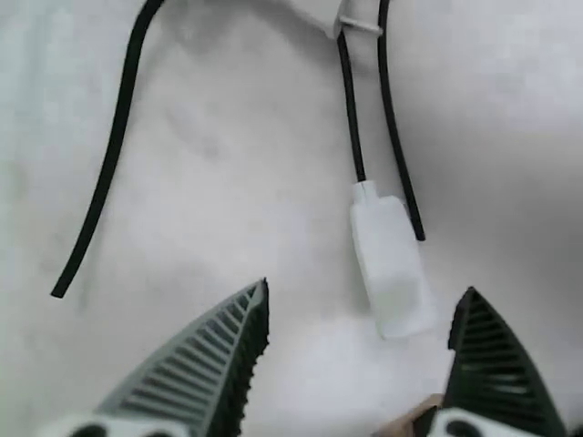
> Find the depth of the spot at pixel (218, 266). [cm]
16.7 cm
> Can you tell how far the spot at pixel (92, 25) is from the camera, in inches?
5.8 in
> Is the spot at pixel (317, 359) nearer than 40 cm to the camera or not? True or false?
True
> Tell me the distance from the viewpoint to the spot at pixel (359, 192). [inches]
6.0 in
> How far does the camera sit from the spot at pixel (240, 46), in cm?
14.5 cm
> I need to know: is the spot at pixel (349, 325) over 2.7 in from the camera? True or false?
True
